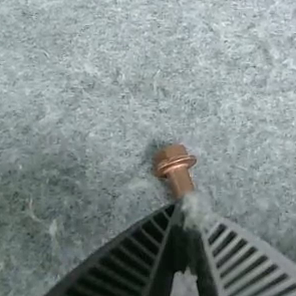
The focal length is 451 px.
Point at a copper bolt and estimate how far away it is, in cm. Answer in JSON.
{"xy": [175, 163], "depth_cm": 19.6}
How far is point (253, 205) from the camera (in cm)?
20.6
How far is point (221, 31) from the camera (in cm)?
24.8
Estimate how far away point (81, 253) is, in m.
0.185
